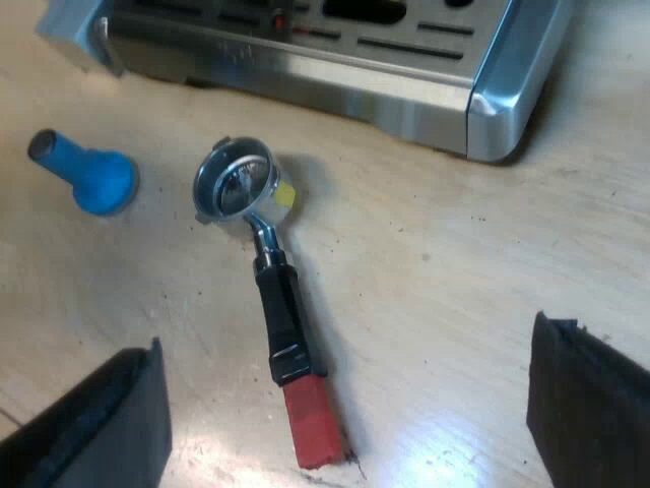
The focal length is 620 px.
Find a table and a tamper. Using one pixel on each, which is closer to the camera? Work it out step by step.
Table: at (437, 264), depth ≈ 36.6 cm
Tamper: at (96, 178), depth ≈ 44.4 cm
Compare the depths: 36.6 < 44.4
Answer: table
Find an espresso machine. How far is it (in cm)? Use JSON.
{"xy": [335, 86], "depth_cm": 37.3}
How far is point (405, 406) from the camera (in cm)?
34.4
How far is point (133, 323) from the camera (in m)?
0.43
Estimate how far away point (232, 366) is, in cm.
39.0
